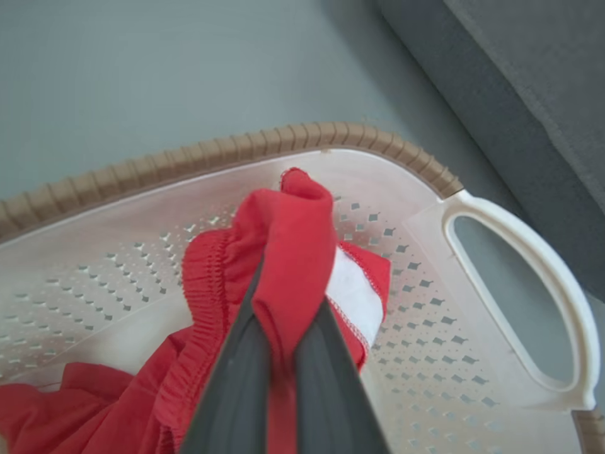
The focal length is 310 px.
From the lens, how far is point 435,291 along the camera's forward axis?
7.38 inches

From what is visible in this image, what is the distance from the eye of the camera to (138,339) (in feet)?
0.693

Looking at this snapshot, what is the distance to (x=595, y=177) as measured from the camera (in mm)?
264

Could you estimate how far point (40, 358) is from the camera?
0.594 feet

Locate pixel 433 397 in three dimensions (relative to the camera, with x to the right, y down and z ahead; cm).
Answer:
(8.7, 11.3, 20.0)

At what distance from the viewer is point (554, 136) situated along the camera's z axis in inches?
10.91

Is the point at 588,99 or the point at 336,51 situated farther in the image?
the point at 336,51

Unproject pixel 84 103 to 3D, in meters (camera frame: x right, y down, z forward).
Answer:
(-0.184, -0.106, 0.245)

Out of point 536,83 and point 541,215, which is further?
point 541,215

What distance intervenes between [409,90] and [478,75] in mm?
100

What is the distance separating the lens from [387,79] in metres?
0.392

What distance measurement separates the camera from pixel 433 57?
1.129ft

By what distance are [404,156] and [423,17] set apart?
0.259 metres

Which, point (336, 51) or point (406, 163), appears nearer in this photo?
point (406, 163)

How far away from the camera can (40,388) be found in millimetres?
186

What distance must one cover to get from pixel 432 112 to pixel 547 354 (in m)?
0.319

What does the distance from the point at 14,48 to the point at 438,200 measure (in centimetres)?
34.9
